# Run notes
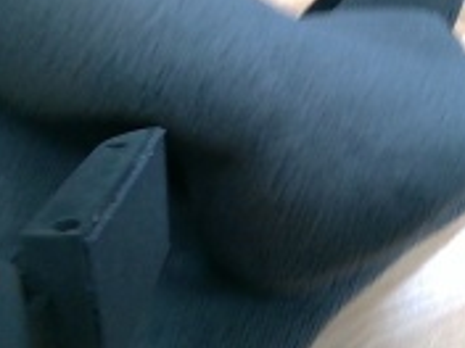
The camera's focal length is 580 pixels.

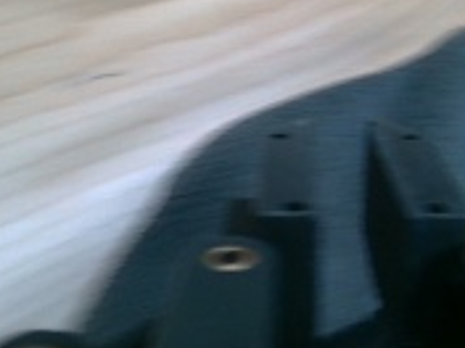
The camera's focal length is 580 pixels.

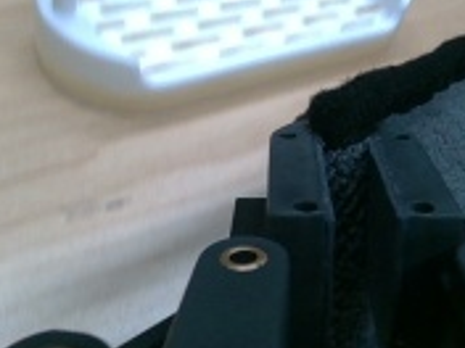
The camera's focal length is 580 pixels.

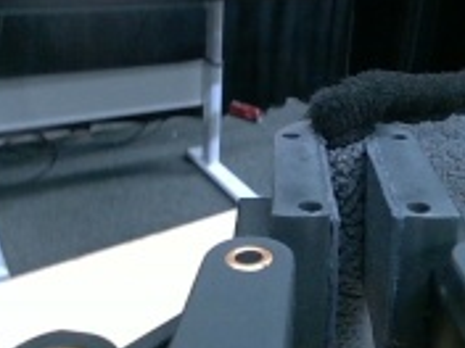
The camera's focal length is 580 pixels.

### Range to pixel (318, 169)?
0.089 m

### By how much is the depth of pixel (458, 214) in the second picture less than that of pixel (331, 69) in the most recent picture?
2.513 m

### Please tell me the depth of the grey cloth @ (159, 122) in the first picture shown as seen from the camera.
0.098 m

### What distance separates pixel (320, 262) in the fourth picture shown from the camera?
0.078 m

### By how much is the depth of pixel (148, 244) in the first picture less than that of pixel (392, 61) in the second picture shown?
0.140 m

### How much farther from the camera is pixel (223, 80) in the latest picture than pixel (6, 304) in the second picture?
2.204 m

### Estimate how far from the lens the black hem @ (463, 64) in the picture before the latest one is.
0.130 m

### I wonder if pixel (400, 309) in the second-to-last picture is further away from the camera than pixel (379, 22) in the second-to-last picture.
no

